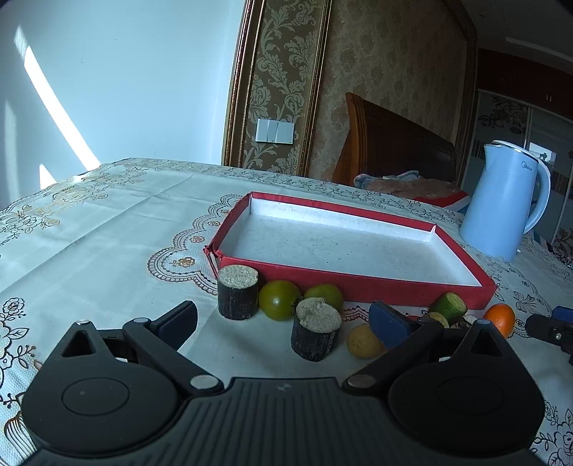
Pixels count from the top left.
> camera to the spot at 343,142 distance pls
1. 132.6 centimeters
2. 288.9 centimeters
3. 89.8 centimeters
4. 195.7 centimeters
1. 132.6 centimeters
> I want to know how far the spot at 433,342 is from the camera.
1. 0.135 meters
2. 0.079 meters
2. 0.079 meters
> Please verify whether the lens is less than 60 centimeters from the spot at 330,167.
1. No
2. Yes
1. No
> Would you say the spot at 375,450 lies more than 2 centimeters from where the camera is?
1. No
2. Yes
2. Yes
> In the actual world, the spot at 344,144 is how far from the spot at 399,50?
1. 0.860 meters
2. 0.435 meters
1. 0.860 meters
